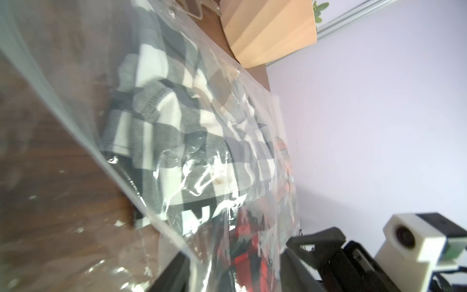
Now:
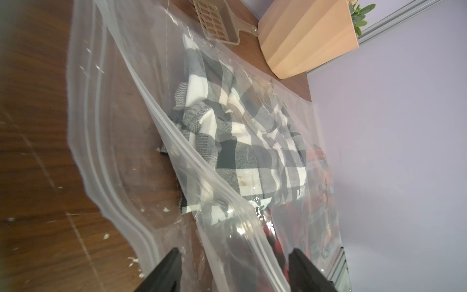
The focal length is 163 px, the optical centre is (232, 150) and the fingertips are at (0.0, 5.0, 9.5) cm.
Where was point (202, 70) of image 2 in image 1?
[159, 40]
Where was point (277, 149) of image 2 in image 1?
[248, 141]
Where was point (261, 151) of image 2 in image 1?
[234, 144]
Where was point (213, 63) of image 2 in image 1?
[172, 35]
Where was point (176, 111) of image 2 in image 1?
[121, 93]
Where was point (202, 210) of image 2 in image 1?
[169, 218]
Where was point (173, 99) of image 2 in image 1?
[117, 76]
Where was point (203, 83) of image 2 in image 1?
[161, 58]
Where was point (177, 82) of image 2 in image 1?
[123, 52]
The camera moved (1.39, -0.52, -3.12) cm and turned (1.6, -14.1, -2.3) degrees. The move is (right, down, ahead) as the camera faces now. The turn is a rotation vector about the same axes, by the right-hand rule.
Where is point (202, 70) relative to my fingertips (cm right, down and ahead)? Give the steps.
Match in image 1: (159, 40)
Lens distortion: small
Without the rotation = (159, 40) rotated by (-1.6, 14.1, 2.3) degrees = (208, 52)
Parallax in y = 52 - 70 = -18 px
Pixels from centre = 52 - 150 = -98 px
Depth = (focal length * move down - pixels from centre * move ahead) / parallax = (163 * (-0.52) - (-98) * (-3.12)) / (-18) = (-84.76 - 305.76) / (-18) = -390.52 / (-18) = 21.7 cm
Right of the camera ~ -4.1 cm
Down from the camera ~ -9.9 cm
From the fingertips = (right, down, depth) - fingertips = (-4.1, -9.9, 21.7) - (0.0, 5.0, 9.5) = (-4.1, -14.9, 12.2) cm
Between the fingers? no
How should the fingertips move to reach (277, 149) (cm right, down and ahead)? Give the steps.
Match in image 1: (248, 141)
Lens distortion: small
Without the rotation = (248, 141) rotated by (-1.6, 14.1, 2.3) degrees = (291, 147)
Parallax in x = 291 - 277 = 14 px
Pixels from centre = 291 - 232 = 59 px
Depth = (focal length * move right - pixels from centre * move ahead) / parallax = (163 * 1.39 - 59 * (-3.12)) / 14 = (226.57 - (-184.08)) / 14 = 410.65 / 14 = 29.3 cm
Right of the camera = (x - centre x) * depth / focal length = (277 - 232) * 29.3 / 163 = 8.1 cm
Down from the camera = (y - centre y) * depth / focal length = (149 - 150) * 29.3 / 163 = -0.2 cm
From the fingertips = (right, down, depth) - fingertips = (8.1, -0.2, 29.3) - (0.0, 5.0, 9.5) = (8.1, -5.2, 19.8) cm
Between the fingers? no
